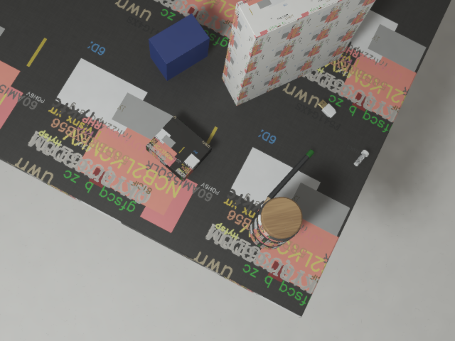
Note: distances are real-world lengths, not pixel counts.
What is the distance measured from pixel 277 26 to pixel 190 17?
25.3 centimetres

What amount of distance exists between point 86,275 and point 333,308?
2.250 feet

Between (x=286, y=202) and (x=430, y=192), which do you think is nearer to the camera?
(x=286, y=202)

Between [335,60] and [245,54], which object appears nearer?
[245,54]

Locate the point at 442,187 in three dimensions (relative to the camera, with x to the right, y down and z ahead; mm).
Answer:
(630, 49, 1899)

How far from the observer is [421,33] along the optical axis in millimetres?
1160

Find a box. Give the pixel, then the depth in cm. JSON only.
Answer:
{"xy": [178, 148], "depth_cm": 104.9}

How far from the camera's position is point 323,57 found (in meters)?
1.077

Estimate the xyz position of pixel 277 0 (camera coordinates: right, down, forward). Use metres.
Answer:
(0.066, -0.223, 0.848)

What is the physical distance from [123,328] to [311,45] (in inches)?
41.69

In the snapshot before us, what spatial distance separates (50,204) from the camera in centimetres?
180.0

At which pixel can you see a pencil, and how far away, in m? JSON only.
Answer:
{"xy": [289, 175], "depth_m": 1.073}

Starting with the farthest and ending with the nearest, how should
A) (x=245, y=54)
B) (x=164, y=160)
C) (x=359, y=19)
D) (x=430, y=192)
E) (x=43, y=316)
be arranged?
(x=430, y=192)
(x=43, y=316)
(x=164, y=160)
(x=359, y=19)
(x=245, y=54)

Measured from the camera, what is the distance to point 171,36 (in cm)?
104.0

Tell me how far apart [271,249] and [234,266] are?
0.066 meters

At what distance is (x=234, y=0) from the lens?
3.759 ft

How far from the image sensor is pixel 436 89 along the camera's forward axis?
196.6 centimetres

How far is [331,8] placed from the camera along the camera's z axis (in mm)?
869

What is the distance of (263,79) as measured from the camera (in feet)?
3.383
